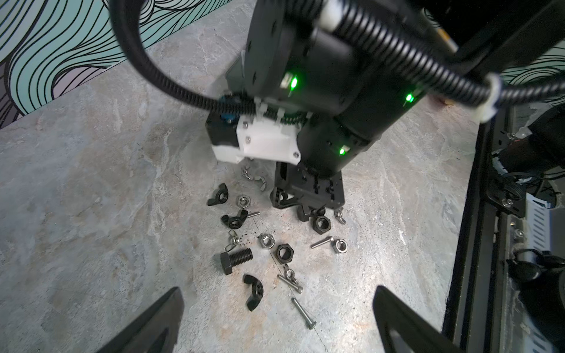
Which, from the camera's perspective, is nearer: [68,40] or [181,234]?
[181,234]

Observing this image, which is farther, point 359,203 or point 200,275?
point 359,203

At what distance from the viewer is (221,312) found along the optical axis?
0.813ft

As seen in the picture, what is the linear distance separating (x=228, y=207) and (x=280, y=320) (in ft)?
0.52

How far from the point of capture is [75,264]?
0.25m

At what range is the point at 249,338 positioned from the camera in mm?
239

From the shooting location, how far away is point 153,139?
344 millimetres

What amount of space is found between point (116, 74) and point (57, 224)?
0.28 metres

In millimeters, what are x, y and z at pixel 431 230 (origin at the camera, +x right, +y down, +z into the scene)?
(252, 78, 327)

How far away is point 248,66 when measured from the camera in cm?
12.1

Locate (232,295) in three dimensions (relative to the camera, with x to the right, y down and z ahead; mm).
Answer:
(-60, 141, 257)

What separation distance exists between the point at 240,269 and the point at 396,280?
0.739ft

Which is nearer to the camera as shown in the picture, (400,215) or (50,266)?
(50,266)

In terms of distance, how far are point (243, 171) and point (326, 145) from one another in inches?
7.78

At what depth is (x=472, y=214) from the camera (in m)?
0.35

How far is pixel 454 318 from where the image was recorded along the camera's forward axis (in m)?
0.27

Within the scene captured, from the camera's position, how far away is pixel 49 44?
338mm

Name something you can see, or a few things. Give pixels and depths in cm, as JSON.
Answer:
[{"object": "thin silver screw", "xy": [303, 312], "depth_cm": 25.4}]
